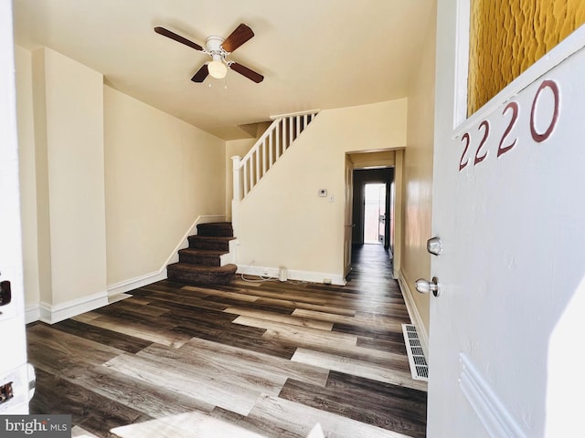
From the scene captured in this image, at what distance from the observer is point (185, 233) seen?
13.2 ft

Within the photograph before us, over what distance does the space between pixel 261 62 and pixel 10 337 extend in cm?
262

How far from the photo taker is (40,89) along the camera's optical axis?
7.09ft

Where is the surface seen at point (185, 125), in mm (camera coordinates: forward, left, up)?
(3877, 1857, 1620)

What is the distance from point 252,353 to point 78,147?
2.70 metres

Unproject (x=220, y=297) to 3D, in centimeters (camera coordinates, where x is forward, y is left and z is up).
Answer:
(287, 92, -101)

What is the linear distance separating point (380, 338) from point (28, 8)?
3.82 metres

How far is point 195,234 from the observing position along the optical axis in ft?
13.9

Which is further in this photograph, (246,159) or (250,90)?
(246,159)

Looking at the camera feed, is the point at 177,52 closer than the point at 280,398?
No

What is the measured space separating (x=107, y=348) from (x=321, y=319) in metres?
1.85

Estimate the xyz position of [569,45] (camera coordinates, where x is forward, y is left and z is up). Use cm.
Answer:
(28, -35, 22)

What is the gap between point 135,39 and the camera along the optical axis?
6.57ft

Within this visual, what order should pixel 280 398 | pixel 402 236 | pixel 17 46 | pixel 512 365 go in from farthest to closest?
pixel 402 236 → pixel 17 46 → pixel 280 398 → pixel 512 365

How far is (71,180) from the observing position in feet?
7.57

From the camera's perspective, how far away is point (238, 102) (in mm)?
3148

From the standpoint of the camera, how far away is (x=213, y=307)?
8.50ft

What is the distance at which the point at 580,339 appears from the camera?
27cm

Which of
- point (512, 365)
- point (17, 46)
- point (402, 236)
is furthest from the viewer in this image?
point (402, 236)

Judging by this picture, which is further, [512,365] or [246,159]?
[246,159]

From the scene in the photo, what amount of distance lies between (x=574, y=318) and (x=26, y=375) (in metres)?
1.04

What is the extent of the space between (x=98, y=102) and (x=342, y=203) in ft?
10.5

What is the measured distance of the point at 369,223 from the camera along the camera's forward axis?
8328 mm
